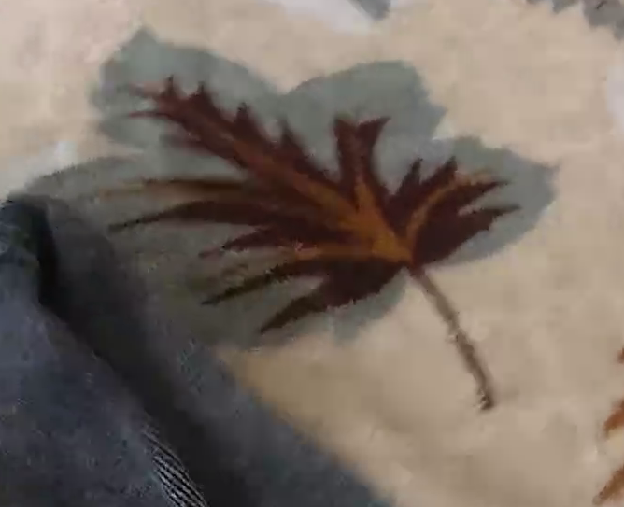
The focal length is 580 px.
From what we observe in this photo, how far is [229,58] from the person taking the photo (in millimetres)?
166

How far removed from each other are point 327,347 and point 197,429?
0.036 meters

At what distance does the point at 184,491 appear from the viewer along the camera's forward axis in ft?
0.311

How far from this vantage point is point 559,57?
19.5cm

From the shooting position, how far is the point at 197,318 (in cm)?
12.5

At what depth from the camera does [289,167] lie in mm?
149

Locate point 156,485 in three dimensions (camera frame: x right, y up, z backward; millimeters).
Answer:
(-28, -42, -95)

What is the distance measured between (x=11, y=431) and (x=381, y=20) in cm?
16.7

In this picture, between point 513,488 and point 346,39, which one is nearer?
point 513,488

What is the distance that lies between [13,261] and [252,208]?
58 mm

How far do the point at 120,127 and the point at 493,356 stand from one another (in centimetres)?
11.2

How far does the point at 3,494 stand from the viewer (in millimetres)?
91

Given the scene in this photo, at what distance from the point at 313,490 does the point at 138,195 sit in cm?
8.2

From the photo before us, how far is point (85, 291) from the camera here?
0.385 feet

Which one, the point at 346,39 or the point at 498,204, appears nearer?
the point at 498,204

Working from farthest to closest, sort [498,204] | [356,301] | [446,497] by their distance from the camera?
[498,204] > [356,301] > [446,497]

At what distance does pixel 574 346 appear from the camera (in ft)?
0.460

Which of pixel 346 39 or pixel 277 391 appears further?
pixel 346 39

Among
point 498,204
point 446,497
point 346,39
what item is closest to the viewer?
point 446,497

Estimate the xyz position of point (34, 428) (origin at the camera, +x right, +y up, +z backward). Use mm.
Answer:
(-54, -33, -98)

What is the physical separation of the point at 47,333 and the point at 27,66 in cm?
9.7

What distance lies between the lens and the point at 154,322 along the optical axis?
0.116m

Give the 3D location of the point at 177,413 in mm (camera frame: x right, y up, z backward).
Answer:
(-26, -31, -107)
